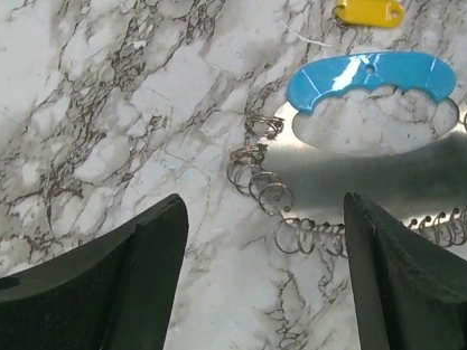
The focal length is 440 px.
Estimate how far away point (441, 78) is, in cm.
30.4
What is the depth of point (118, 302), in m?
0.09
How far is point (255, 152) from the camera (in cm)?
29.3
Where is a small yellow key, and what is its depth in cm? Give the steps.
Location: (361, 9)
Endpoints: (336, 7), (403, 13)
Apparent size = √((403 − 336)² + (13 − 7)²) = 67 px
Real size ≈ 4.9 cm
Distance = focal length × real size / apparent size = 440 × 4.9 / 67 = 32.2 cm
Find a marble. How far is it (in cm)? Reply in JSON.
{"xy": [114, 15], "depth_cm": 30.8}
